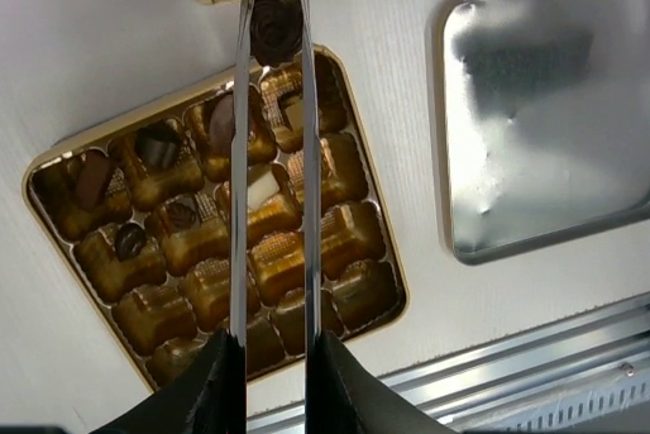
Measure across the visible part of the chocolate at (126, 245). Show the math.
Physical size ≈ 2.5 cm
Opposite edges: (117, 259), (140, 225)
Size in pixels = √((140 − 117)² + (259 − 225)²) = 41 px
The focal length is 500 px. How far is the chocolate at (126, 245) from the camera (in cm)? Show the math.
Distance = focal length × physical size / size in pixels = 500 × 2.5 / 41 = 30.5 cm
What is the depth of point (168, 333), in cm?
32.1
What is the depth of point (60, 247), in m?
0.271
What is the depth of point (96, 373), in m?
0.374
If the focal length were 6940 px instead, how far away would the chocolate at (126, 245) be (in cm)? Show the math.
Distance = focal length × physical size / size in pixels = 6940 × 2.5 / 41 = 423.2 cm
